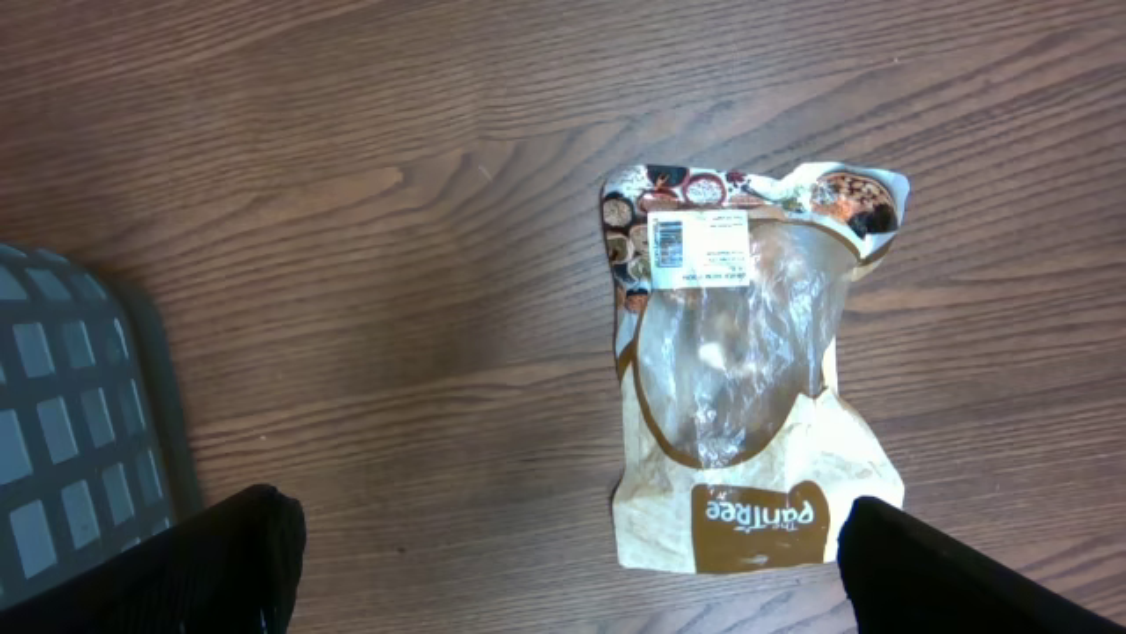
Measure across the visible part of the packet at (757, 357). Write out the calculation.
Real size ≈ 20.4 cm
Edges: (754, 174), (761, 567)
Size in pixels = √((761 - 754)² + (567 - 174)²) = 393 px
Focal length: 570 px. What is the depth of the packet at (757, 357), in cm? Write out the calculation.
Depth = focal length · real size / size in pixels = 570 · 20.4 / 393 = 29.6 cm
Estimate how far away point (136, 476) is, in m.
0.270
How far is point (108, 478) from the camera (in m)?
0.252
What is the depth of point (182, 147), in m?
0.319
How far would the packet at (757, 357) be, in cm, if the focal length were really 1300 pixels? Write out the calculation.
Depth = focal length · real size / size in pixels = 1300 · 20.4 / 393 = 67.5 cm
